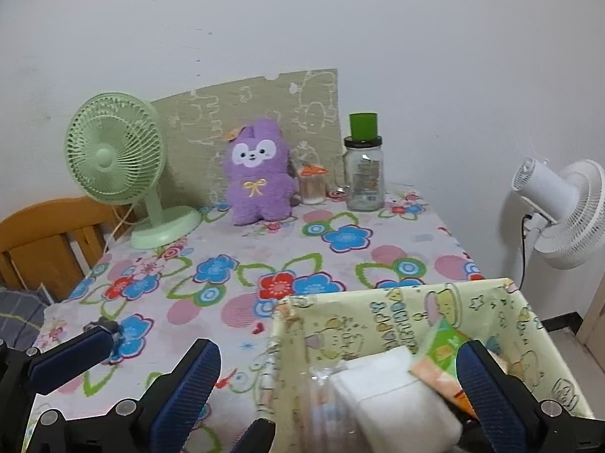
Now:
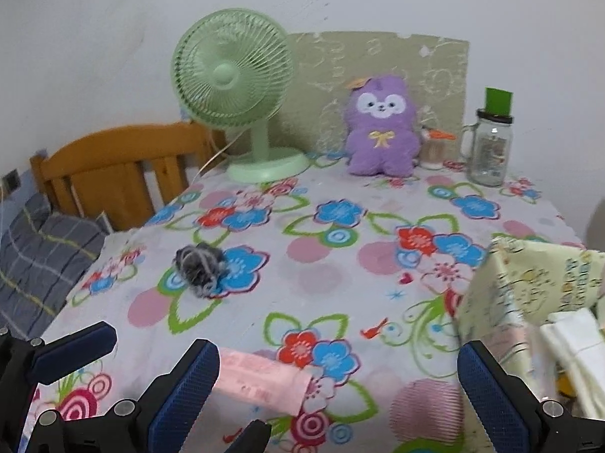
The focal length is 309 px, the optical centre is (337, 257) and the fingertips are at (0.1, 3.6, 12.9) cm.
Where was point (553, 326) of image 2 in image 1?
[338, 376]
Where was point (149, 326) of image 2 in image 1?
[71, 392]
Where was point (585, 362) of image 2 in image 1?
[369, 412]
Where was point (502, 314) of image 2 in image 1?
[262, 375]
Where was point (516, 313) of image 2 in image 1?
[267, 376]
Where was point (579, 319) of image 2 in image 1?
[380, 364]
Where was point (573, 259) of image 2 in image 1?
[378, 302]
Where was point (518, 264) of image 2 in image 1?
[315, 316]
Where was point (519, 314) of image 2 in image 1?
[270, 376]
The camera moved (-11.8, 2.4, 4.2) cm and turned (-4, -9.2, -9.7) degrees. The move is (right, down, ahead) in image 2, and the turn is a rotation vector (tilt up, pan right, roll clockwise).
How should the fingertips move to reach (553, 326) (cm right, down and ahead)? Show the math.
Same point in image 1: (338, 376)
Lens distortion: too large to triangulate
Estimated depth ≈ 16.0 cm
Right of the camera ≈ 13.9 cm
Down from the camera ≈ 4.5 cm
From the fingertips = (right, down, depth) - fingertips = (13.9, 4.5, 16.0) - (0.1, 3.6, 12.9) = (13.8, 0.9, 3.1) cm
Is that point where the fingertips would close? no
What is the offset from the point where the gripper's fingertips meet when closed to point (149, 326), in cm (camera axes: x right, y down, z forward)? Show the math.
Same point in image 1: (71, 392)
Lens distortion: too large to triangulate
Estimated depth ≈ 26.5 cm
Right of the camera ≈ -19.0 cm
Down from the camera ≈ 7.0 cm
From the fingertips = (right, down, depth) - fingertips = (-19.0, 7.0, 26.5) - (0.1, 3.6, 12.9) = (-19.1, 3.4, 13.6) cm
Is that point where the fingertips would close? no
